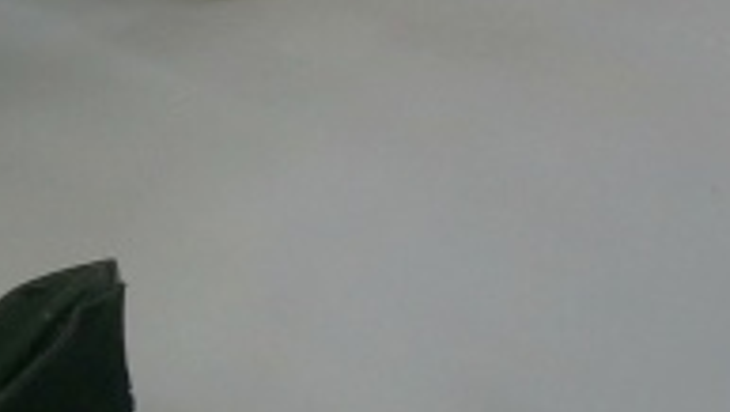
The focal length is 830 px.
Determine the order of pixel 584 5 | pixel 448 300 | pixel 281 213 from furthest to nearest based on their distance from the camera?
pixel 584 5, pixel 281 213, pixel 448 300

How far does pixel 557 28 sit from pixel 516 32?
17 mm

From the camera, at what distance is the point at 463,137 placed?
266 millimetres

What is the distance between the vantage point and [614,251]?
22.7 cm

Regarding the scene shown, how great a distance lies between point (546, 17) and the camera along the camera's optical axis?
330mm

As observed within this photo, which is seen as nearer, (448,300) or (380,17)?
(448,300)

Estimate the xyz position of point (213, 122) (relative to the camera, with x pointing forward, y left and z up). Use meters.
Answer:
(0.271, 0.049, 0.027)

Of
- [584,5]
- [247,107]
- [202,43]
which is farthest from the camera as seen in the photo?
[584,5]

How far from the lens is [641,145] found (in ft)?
0.870

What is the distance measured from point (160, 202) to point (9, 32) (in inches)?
4.86

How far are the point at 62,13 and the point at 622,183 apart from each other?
0.220 meters

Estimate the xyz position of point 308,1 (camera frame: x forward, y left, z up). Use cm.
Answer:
(33.6, 2.3, 8.1)

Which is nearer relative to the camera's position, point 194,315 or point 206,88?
point 194,315

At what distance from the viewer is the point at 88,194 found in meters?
0.242

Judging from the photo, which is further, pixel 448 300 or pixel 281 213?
pixel 281 213

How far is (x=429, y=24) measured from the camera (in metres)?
0.323

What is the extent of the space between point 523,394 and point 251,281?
0.250 ft

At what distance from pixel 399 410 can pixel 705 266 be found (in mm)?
98

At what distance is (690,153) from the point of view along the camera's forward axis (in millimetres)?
262

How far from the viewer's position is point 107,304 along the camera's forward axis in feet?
0.293

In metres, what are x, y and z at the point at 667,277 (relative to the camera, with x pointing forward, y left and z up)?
(0.220, -0.081, -0.019)

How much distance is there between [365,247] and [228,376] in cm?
5.5

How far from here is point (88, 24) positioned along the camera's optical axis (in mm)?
319
